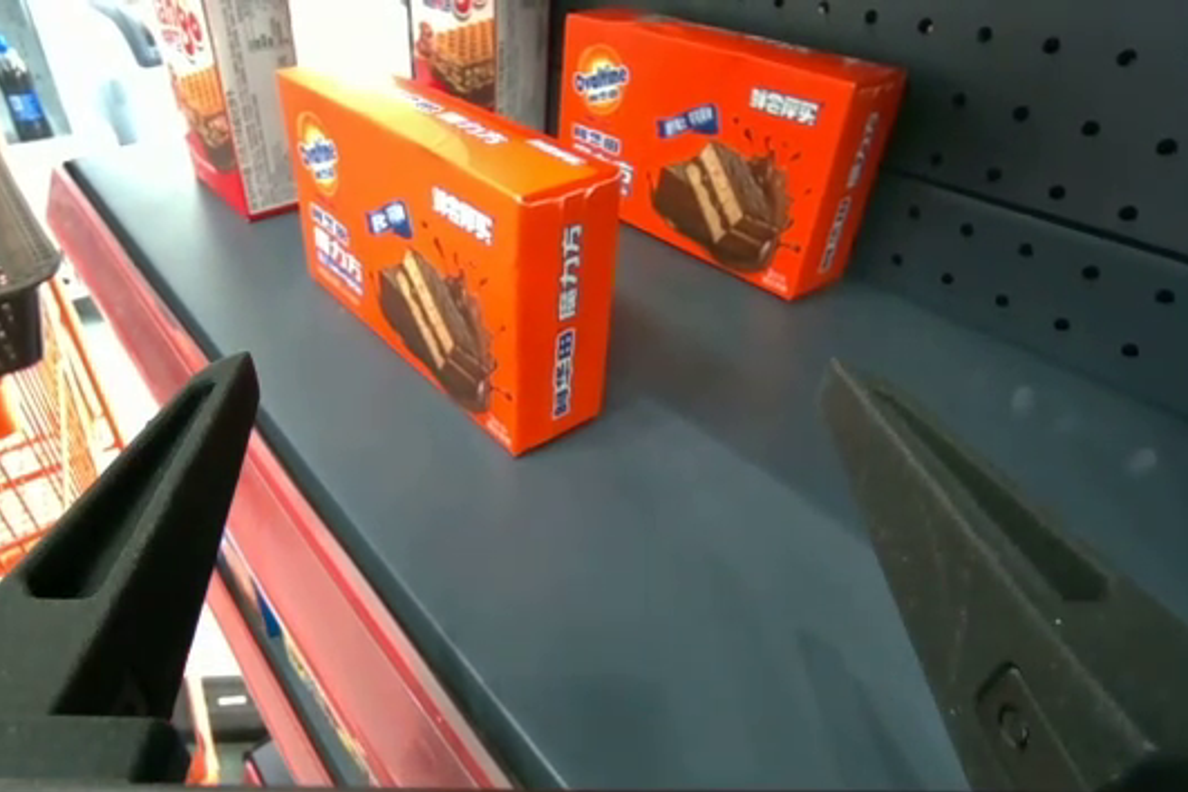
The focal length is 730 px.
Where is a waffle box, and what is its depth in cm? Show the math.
Location: (482, 36)
Endpoints: (415, 64), (547, 64)
Size in the image = 547 - 415 = 132 px
Real size ≈ 9.2 cm
Depth = focal length · real size / size in the image = 730 · 9.2 / 132 = 50.9 cm
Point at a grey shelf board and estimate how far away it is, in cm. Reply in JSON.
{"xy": [625, 578], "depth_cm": 23.4}
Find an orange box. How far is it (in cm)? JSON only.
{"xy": [457, 213], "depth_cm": 24.3}
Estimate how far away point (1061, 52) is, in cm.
27.0
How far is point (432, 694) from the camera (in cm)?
20.4
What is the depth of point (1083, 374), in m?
0.31
